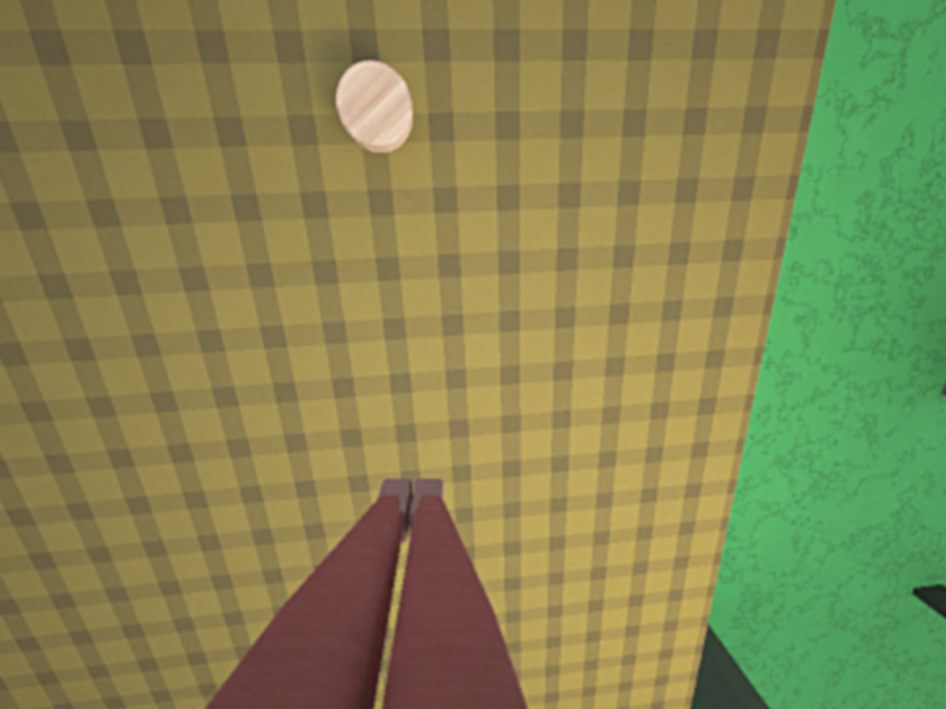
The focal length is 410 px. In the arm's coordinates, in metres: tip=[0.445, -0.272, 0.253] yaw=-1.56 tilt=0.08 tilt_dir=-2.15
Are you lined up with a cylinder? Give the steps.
Cylinder: pixel (374, 106)
Going straight down, the gripper lands at: (419, 327)
Error right in the image ≈ -0.025 m
Error up in the image ≈ 0.137 m
Image right, in the arm's axes = (cos(yaw), sin(yaw)) = (cos(-1.56), sin(-1.56)) = (0.011, -1.000)
Image up, in the arm's axes = (-sin(yaw), cos(yaw)) = (1.000, 0.011)
Move = error right * image right + error up * image up = -0.025 * (0.011, -1.000) + 0.137 * (1.000, 0.011) = (0.137, 0.027) m
New position = tip + move = (0.445, -0.272) + (0.137, 0.027) = (0.582, -0.245) m
Distance to move = sqrt(0.137^2 + 0.027^2) = 0.140 m
Lined up (within 0.02 m)? 0.140 >= 0.02, so no
